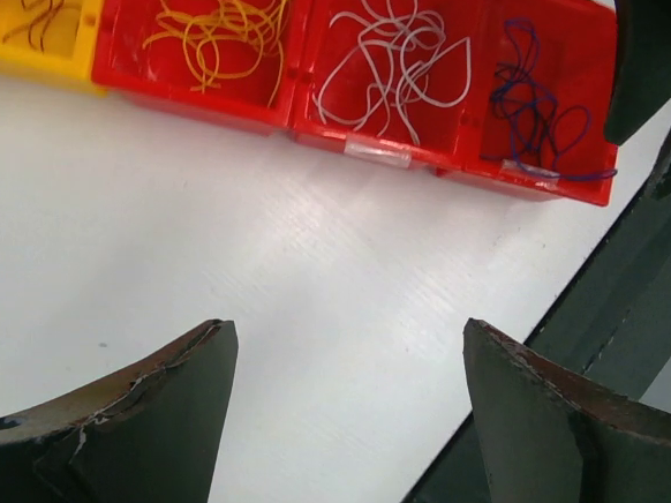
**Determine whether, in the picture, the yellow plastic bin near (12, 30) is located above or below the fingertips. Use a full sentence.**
The yellow plastic bin near (12, 30) appears above the fingertips in the picture.

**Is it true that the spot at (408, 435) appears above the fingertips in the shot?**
No.

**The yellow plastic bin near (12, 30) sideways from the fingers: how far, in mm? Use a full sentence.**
With respect to the gripper tips, the lateral displacement of the yellow plastic bin near (12, 30) is 238 millimetres to the left.

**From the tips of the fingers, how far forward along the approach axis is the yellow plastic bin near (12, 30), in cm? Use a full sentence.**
The along-axis distance from the fingertips to the yellow plastic bin near (12, 30) works out to 26.5 centimetres.

